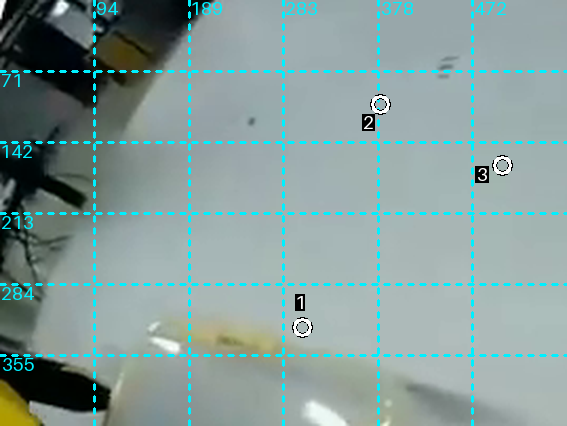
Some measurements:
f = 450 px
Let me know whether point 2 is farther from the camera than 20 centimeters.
Yep

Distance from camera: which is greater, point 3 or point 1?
point 1

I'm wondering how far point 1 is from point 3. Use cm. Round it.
15

